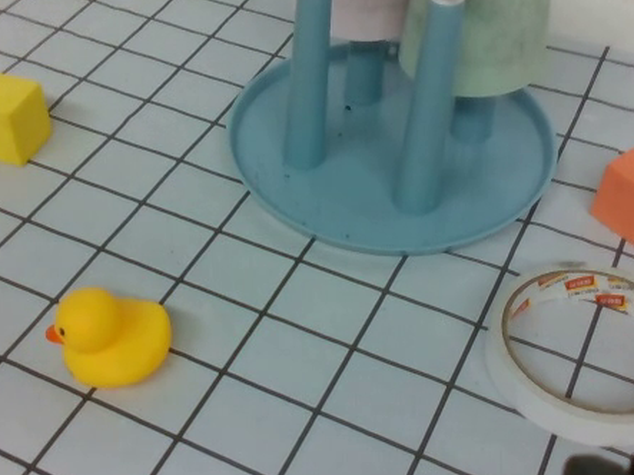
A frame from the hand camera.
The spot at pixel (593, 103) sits 465 millimetres from the camera.
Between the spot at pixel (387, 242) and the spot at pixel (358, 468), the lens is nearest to the spot at pixel (358, 468).
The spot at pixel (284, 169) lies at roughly 430 millimetres from the camera.
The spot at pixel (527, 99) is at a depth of 455 millimetres.
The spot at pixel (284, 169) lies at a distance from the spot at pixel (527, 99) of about 131 millimetres.
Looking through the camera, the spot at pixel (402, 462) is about 324 millimetres away.
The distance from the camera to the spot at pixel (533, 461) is 327 millimetres.
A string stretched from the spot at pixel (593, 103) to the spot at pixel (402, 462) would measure 236 millimetres.
